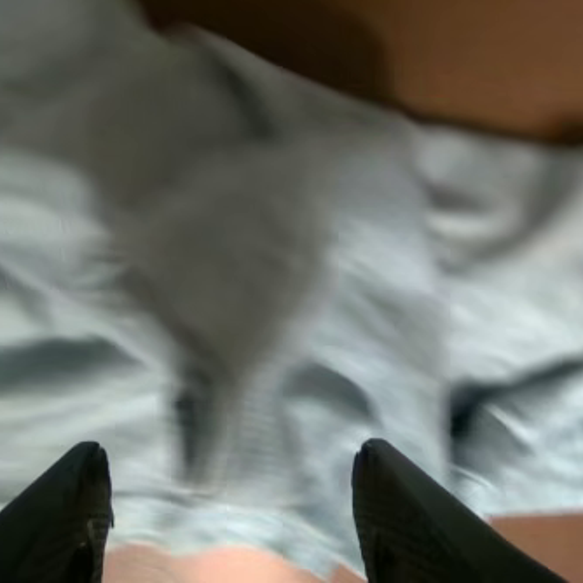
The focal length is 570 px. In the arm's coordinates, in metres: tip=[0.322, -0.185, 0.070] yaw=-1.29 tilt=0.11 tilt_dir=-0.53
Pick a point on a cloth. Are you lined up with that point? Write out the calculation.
Cloth: at (363, 262)
Spot straight below the gripper: (211, 314)
Error right in the image: about 0.039 m
Error up in the image: about 0.016 m
Image right, in the arm's axes = (cos(yaw), sin(yaw)) = (cos(-1.29), sin(-1.29)) = (0.277, -0.961)
Image up, in the arm's axes = (-sin(yaw), cos(yaw)) = (0.961, 0.277)
Move = error right * image right + error up * image up = 0.039 * (0.277, -0.961) + 0.016 * (0.961, 0.277) = (0.026, -0.033) m
Target = tip + move = (0.322, -0.185) + (0.026, -0.033) = (0.348, -0.218) m
Distance to move = sqrt(0.026^2 + (-0.033)^2) = 0.042 m
Lined up (within 0.02 m)? 0.042 >= 0.02, so no
